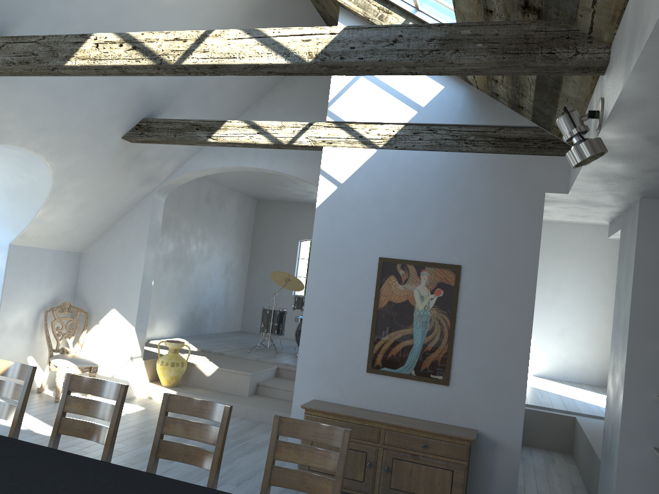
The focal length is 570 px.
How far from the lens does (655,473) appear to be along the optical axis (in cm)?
439

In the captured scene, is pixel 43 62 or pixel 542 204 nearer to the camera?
pixel 43 62

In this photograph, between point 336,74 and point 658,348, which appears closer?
point 336,74

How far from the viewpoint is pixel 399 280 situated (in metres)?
5.13

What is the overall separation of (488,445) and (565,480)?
6.37ft

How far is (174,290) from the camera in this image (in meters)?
10.0

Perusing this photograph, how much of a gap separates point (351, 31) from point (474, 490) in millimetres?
3757

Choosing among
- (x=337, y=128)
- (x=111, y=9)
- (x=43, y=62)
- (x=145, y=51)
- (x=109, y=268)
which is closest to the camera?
(x=145, y=51)

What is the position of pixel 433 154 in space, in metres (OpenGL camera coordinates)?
(0.94, 0.83, -5.15)

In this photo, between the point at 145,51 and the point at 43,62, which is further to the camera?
the point at 43,62

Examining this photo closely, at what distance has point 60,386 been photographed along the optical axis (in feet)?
22.4

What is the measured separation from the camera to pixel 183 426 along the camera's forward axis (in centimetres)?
348

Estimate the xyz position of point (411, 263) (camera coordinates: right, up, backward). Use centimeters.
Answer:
(73, -15, -511)

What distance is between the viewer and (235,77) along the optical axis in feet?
21.3

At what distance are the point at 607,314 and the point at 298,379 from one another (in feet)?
24.2

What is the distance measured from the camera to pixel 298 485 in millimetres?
3194

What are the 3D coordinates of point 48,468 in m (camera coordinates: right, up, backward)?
(-1.37, -1.08, -2.78)

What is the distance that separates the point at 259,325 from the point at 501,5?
999 centimetres

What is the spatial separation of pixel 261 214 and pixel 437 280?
8.13 meters

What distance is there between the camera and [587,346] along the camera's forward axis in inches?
412

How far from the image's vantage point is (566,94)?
388 cm

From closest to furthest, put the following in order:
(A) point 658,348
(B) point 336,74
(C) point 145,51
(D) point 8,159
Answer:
(B) point 336,74, (C) point 145,51, (A) point 658,348, (D) point 8,159

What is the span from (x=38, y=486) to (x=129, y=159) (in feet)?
15.4
